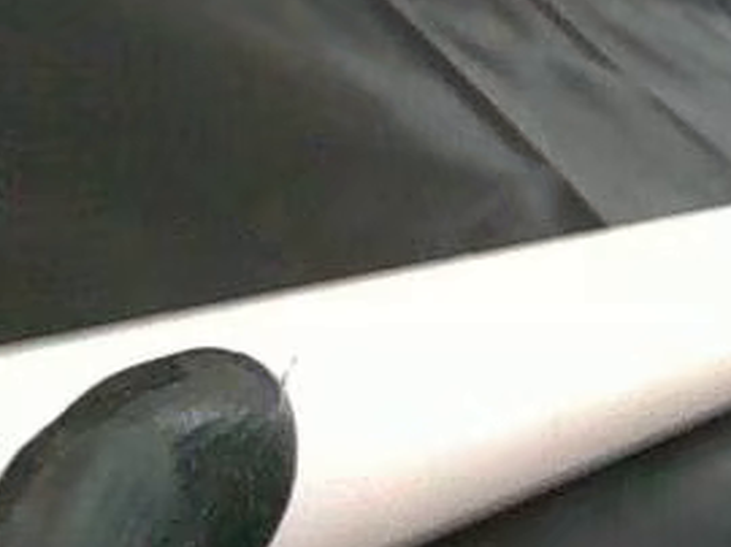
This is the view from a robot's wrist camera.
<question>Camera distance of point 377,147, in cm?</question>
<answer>Around 23.5 cm</answer>
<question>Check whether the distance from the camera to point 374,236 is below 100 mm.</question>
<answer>No</answer>
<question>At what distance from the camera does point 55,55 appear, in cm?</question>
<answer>Around 22.8 cm</answer>
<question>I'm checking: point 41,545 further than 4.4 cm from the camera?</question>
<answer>Yes</answer>
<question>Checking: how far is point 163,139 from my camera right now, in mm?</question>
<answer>Around 217 mm</answer>
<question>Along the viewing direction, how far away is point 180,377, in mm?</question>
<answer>Around 88 mm</answer>
